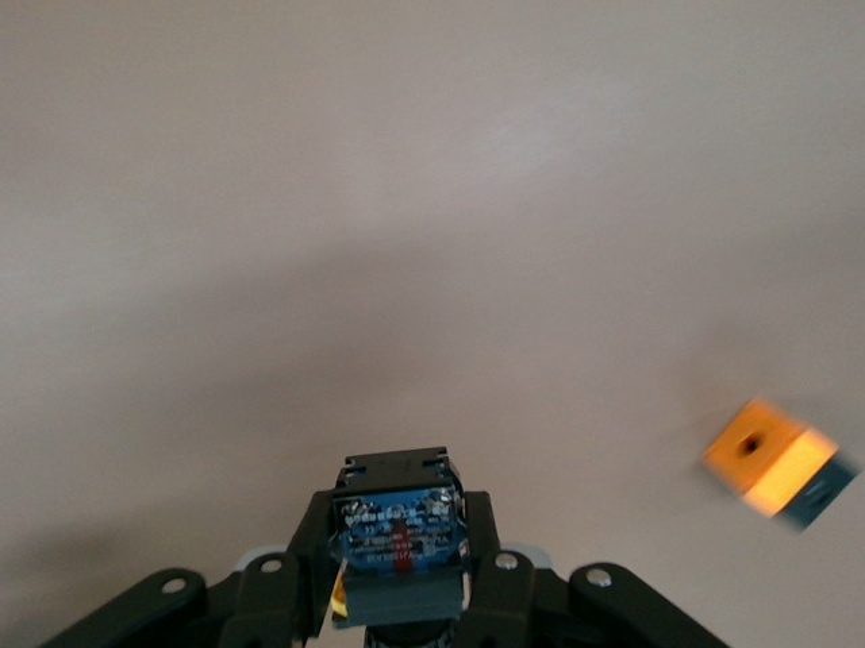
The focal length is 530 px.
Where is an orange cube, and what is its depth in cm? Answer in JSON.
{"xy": [777, 466], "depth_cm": 43.5}
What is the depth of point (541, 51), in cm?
42.9
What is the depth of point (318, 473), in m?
0.514
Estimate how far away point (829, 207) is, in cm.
46.0
